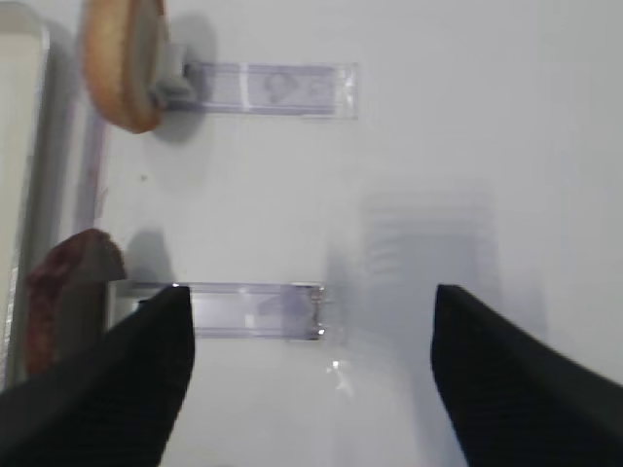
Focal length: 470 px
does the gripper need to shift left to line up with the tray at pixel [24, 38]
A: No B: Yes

B

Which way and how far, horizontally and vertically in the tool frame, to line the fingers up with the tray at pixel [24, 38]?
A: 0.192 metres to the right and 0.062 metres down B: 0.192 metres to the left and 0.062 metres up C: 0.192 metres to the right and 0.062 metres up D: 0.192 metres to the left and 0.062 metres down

B

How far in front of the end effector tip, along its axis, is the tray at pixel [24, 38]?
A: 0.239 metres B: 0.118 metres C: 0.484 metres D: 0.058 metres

A

